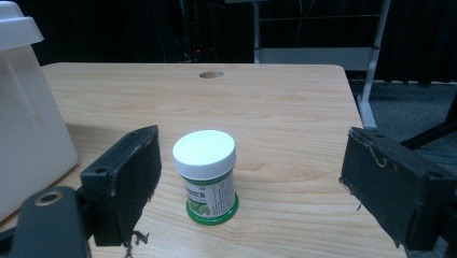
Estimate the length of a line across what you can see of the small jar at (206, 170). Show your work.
True size: about 6.5 cm
Opposite edges: (201, 131), (214, 224)
Size in pixels = sqrt((214 - 201)^2 + (224 - 131)^2) = 94 px
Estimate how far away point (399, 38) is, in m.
1.876
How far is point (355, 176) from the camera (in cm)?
8.7
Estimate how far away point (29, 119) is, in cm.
17.7
